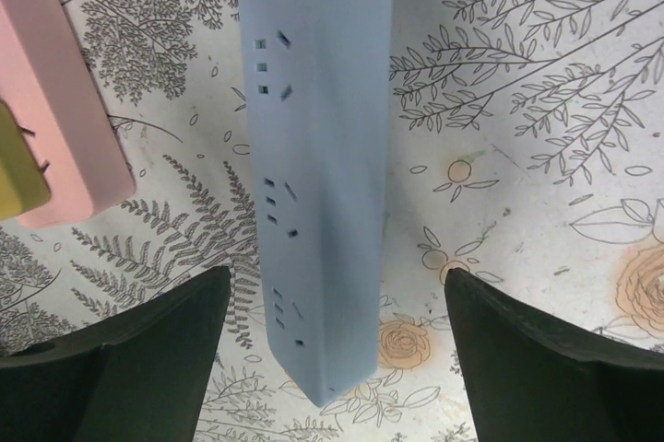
Prompt: If the image's left-right axis were reversed, which side of the pink power strip at pixel (20, 28) would the pale blue power strip at pixel (316, 41) be on: right or left?
Response: left

Prompt: Exchanging the pink power strip at pixel (20, 28) with the pale blue power strip at pixel (316, 41), does the pale blue power strip at pixel (316, 41) travel toward the image's left or right side?
Response: left

